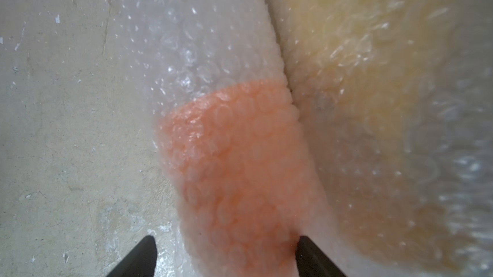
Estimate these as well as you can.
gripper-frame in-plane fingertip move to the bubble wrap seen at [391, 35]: 6.1 centimeters right, 8.7 centimeters up
